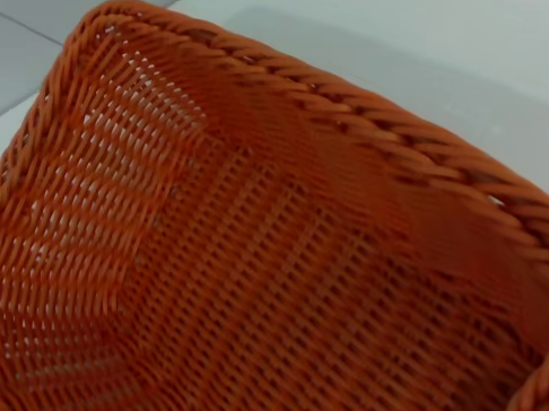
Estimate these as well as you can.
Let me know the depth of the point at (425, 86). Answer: 0.342 m
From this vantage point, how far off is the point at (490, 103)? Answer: 0.325 m
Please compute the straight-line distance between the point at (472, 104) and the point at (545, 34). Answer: 0.046 m
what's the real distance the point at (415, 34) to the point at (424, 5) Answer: 0.017 m
